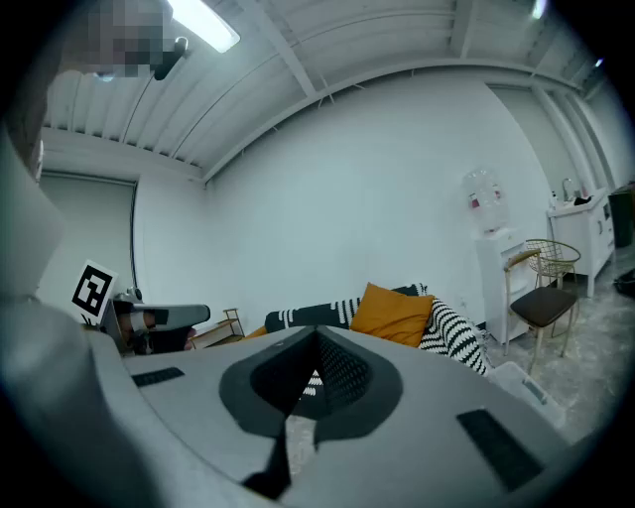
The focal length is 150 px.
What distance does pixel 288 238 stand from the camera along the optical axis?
151.1 centimetres

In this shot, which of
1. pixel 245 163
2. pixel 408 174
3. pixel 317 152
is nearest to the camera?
pixel 408 174

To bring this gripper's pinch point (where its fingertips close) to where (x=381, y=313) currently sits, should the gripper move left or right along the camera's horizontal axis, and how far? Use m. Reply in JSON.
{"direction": "right", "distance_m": 0.477}

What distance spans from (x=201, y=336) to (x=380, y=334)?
184.9 centimetres

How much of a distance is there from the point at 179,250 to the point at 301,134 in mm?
2024

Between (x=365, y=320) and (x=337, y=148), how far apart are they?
5.137ft

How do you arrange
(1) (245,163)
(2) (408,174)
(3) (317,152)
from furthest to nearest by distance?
1. (1) (245,163)
2. (3) (317,152)
3. (2) (408,174)

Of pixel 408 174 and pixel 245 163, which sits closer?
pixel 408 174

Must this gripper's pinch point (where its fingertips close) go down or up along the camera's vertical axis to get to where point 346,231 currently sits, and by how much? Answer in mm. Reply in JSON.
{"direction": "up", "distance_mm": 228}

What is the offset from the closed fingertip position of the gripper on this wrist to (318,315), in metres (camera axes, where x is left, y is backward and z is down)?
(-0.043, -1.201, 0.526)

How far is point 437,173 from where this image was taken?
99.3 centimetres

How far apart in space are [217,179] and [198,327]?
213.4 centimetres

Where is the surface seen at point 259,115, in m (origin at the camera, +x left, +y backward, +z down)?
(0.679, -1.401, -1.665)

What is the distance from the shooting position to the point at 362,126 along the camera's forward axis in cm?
120.8

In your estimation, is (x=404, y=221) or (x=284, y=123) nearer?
(x=404, y=221)

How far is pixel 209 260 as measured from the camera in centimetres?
185.5

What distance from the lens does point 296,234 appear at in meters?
1.48

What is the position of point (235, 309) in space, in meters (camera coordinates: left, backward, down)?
(1.009, -1.714, 0.732)

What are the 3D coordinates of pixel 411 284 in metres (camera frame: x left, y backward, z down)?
(-0.792, -1.100, 0.270)

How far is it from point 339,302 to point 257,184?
5.288 ft

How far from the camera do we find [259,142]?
167.7cm

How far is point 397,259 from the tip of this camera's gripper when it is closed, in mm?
1245

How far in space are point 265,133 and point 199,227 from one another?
62.45 inches

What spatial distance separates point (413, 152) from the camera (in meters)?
1.06

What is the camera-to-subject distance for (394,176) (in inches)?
44.57

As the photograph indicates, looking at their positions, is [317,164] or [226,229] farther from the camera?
[226,229]

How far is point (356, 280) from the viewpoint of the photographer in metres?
1.27
